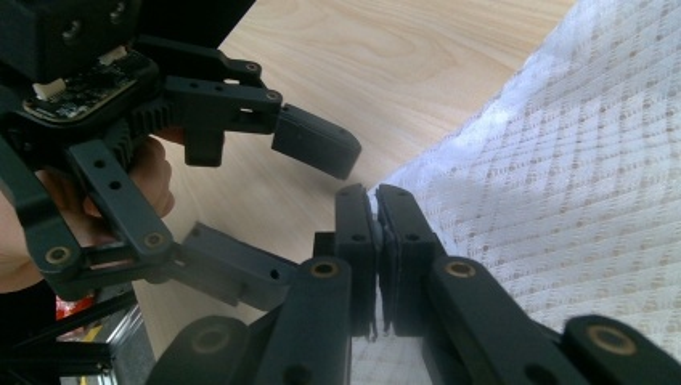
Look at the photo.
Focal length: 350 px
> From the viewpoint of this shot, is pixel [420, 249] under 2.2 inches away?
Nope
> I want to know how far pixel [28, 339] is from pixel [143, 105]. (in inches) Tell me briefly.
roughly 56.7 inches
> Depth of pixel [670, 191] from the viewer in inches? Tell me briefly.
That's 4.6 inches.
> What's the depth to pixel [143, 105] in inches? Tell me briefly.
Roughly 5.2 inches.
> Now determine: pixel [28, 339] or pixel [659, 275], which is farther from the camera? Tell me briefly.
Pixel [28, 339].
